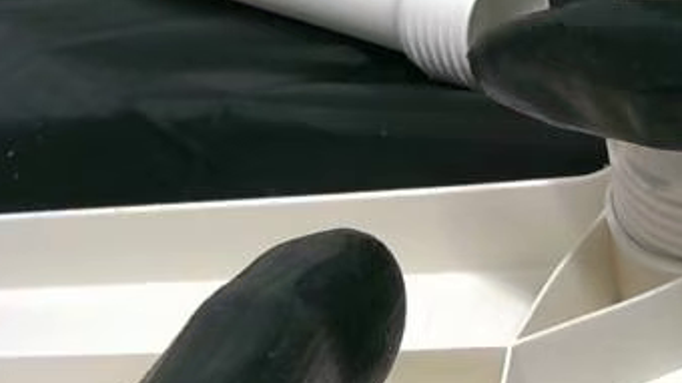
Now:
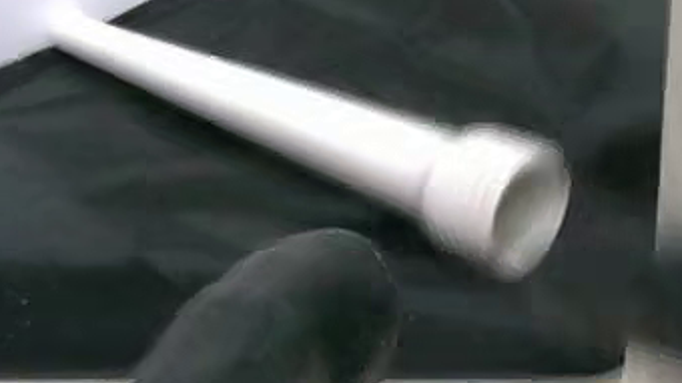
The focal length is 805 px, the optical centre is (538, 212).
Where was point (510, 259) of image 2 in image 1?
hidden
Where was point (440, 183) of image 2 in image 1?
[418, 1]
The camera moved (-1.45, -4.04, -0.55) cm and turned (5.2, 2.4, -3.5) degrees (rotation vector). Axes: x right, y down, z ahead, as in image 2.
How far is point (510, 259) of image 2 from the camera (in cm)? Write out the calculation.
In image 1: hidden, so can't triangulate
Estimated depth ≈ 27.9 cm
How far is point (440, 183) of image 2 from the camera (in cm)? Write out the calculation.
In image 1: (418, 1)
Lens distortion: small
With the camera's turn undone = (418, 1) rotated by (-5.2, -2.4, 3.5) degrees = (397, 68)
Shift in y = 68 − 183 = -115 px
Pixels from centre = 68 − 212 = -144 px
Depth = (focal length × move down − pixels from centre × move ahead) / shift = (805 × (-4.04) − (-144) × (-0.55)) / (-115) = (-3252.2 − 79.2) / (-115) = -3331.4 / (-115) = 29.0 cm
